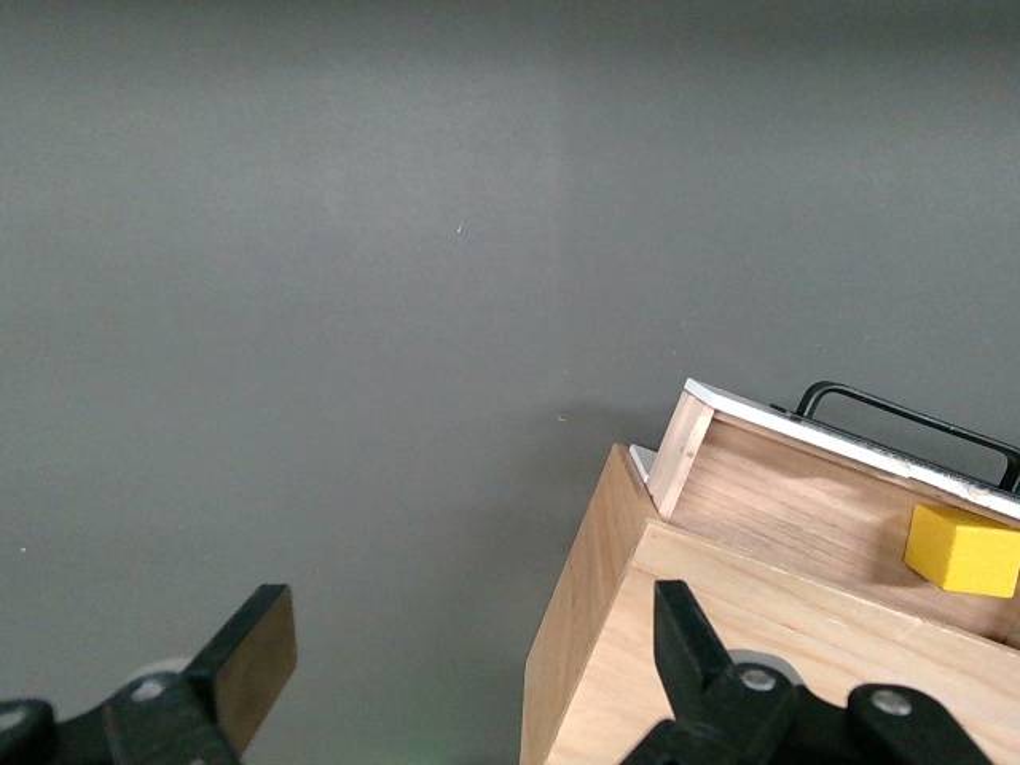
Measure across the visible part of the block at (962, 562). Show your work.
Actual span ≈ 5.2 cm
Edge pixels: (956, 592), (972, 514)
Span in pixels = √((972 - 956)² + (592 - 514)²) = 80 px
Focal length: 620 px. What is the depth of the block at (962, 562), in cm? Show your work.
Depth = focal length · actual span / span in pixels = 620 · 5.2 / 80 = 40.3 cm
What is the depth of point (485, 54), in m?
0.55
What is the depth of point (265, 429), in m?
0.62
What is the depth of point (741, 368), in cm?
58.5
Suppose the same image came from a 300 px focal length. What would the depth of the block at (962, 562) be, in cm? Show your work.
Depth = focal length · actual span / span in pixels = 300 · 5.2 / 80 = 19.5 cm
